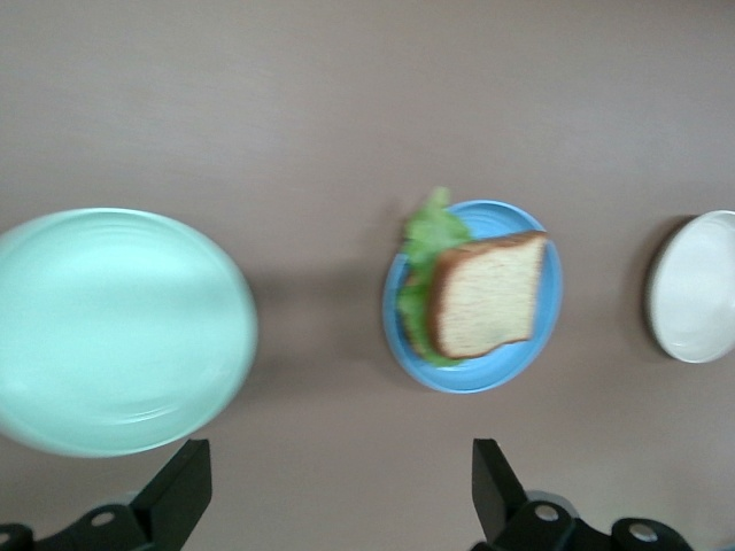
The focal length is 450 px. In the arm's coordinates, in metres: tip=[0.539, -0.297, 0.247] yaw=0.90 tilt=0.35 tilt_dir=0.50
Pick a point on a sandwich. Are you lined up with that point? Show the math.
Sandwich: at (487, 293)
Going straight down, the gripper lands at: (267, 291)
Gap right in the image: about 0.191 m
Gap up in the image: about -0.006 m
Image right, in the arm's axes = (cos(yaw), sin(yaw)) = (cos(0.90), sin(0.90)) = (0.622, 0.783)
Image up, in the arm's axes = (-sin(yaw), cos(yaw)) = (-0.783, 0.622)
Move = gap right * image right + gap up * image up = 0.191 * (0.622, 0.783) + (-0.006) * (-0.783, 0.622) = (0.123, 0.146) m
Target = tip + move = (0.539, -0.297) + (0.123, 0.146) = (0.662, -0.151) m
Length of the move = sqrt(0.123^2 + 0.146^2) = 0.191 m
Lined up (within 0.02 m)? 0.191 >= 0.02, so no
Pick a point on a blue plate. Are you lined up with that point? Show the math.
Blue plate: at (470, 378)
Going straight down, the gripper lands at: (267, 291)
Gap right in the image: about 0.204 m
Gap up in the image: about -0.112 m
Image right, in the arm's axes = (cos(yaw), sin(yaw)) = (cos(0.90), sin(0.90)) = (0.622, 0.783)
Image up, in the arm's axes = (-sin(yaw), cos(yaw)) = (-0.783, 0.622)
Move = gap right * image right + gap up * image up = 0.204 * (0.622, 0.783) + (-0.112) * (-0.783, 0.622) = (0.215, 0.090) m
Target = tip + move = (0.539, -0.297) + (0.215, 0.090) = (0.754, -0.207) m
Length of the move = sqrt(0.215^2 + 0.090^2) = 0.233 m
Lined up (within 0.02 m)? 0.233 >= 0.02, so no
